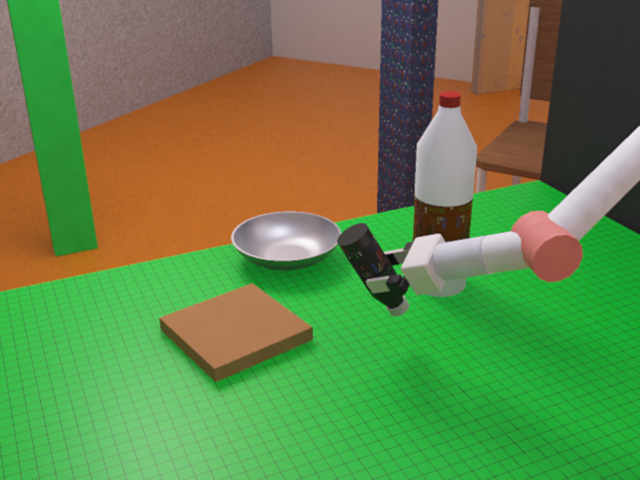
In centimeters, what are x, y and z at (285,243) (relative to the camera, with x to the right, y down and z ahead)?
(-6.1, 0.6, 138.4)

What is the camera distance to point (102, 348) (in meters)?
1.110

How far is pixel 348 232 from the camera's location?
1.044 metres

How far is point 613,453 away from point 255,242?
0.691 meters

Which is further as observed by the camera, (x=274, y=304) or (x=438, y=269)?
(x=274, y=304)

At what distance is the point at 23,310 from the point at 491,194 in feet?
2.966

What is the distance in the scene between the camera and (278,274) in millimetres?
1294

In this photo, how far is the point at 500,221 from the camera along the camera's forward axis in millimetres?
1464

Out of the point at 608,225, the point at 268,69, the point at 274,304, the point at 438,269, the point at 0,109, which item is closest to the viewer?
the point at 438,269

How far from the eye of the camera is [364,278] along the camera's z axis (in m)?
1.047

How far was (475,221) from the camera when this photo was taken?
1465 mm

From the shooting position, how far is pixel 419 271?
982mm

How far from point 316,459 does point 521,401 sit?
0.279 m

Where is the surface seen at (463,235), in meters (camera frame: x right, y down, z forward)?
(0.217, -0.007, 1.188)

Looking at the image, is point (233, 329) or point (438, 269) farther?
point (233, 329)

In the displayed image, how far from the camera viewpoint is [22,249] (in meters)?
2.782

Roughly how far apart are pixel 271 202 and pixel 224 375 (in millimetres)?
2105
